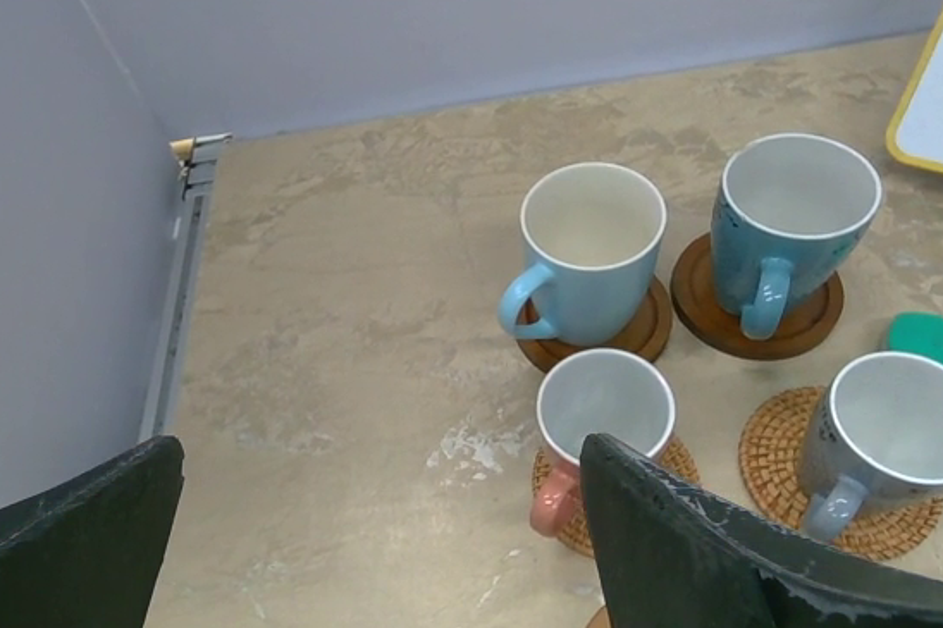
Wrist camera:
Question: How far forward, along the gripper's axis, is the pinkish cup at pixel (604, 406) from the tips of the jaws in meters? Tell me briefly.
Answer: Close to 0.151 m.

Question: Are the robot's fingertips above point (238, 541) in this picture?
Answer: Yes.

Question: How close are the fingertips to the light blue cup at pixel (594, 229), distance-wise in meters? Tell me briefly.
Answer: The fingertips are 0.329 m from the light blue cup at pixel (594, 229).

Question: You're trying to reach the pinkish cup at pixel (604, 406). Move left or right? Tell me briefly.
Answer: It's right for the pinkish cup at pixel (604, 406).

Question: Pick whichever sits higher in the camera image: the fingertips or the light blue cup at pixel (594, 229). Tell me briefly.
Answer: The light blue cup at pixel (594, 229) is higher in the camera image.

